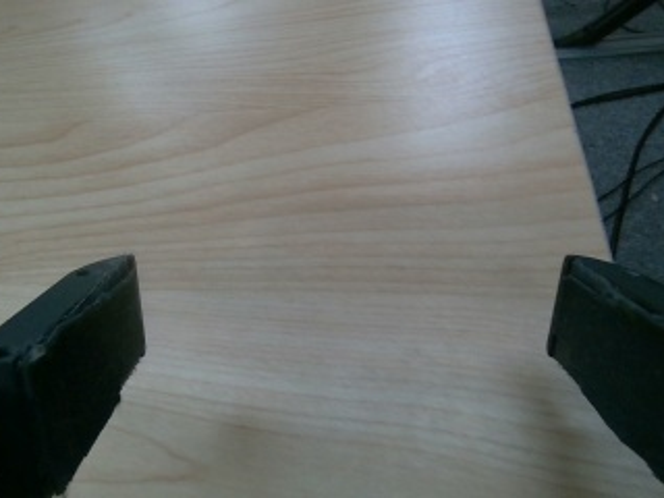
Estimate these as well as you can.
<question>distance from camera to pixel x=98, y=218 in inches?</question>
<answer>6in.</answer>
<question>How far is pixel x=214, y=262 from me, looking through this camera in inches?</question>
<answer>6in.</answer>
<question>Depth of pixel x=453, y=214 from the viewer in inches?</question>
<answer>6in.</answer>
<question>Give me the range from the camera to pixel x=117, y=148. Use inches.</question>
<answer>7in.</answer>
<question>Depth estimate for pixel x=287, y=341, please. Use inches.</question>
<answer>5in.</answer>
